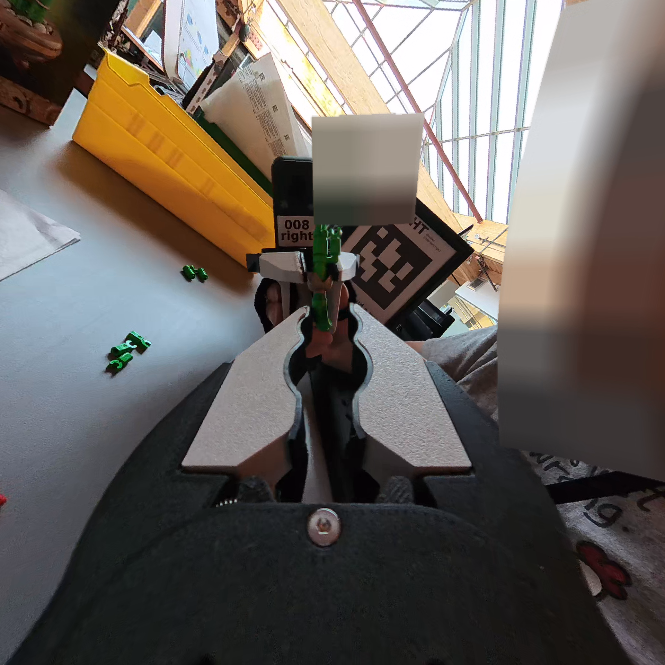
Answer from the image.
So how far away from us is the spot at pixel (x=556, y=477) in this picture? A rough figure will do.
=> approx. 273mm
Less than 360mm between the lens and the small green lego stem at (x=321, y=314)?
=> yes
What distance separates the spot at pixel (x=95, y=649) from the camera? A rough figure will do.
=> approx. 38mm
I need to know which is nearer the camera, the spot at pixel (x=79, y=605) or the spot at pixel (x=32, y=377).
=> the spot at pixel (x=79, y=605)
